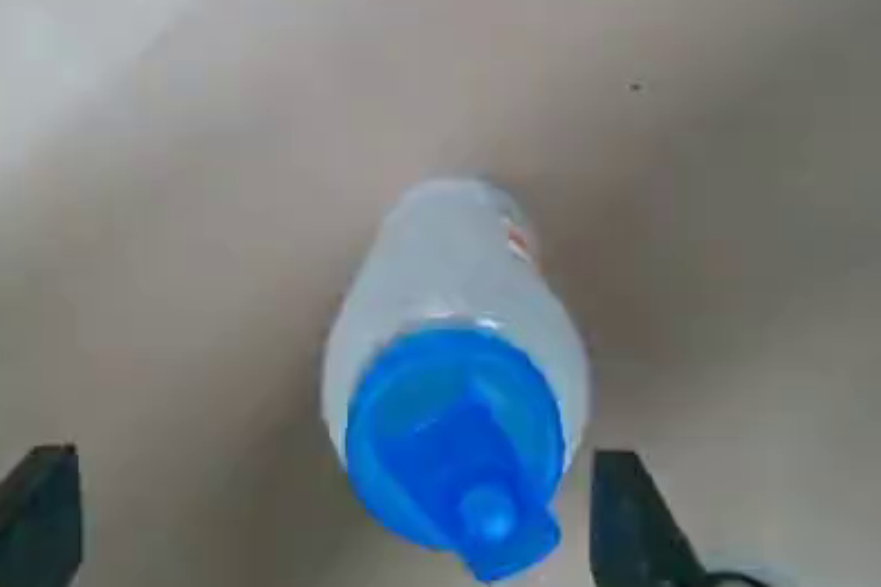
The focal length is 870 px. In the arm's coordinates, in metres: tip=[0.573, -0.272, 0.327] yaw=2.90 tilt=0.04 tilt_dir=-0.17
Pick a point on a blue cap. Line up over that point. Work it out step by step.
Blue cap: pixel (456, 453)
Going straight down, the gripper lands at: (386, 274)
Error right in the picture: about 0.022 m
Error up in the picture: about -0.026 m
Picture right, in the arm's axes = (cos(yaw), sin(yaw)) = (cos(2.90), sin(2.90)) = (-0.971, 0.239)
Picture up, in the arm's axes = (-sin(yaw), cos(yaw)) = (-0.239, -0.971)
Move = error right * picture right + error up * picture up = 0.022 * (-0.971, 0.239) + (-0.026) * (-0.239, -0.971) = (-0.015, 0.031) m
Goal = tip + move = (0.573, -0.272) + (-0.015, 0.031) = (0.558, -0.241) m
Distance to move = sqrt((-0.015)^2 + 0.031^2) = 0.034 m
Lined up to begin with (within 0.02 m)? 0.034 >= 0.02, so no
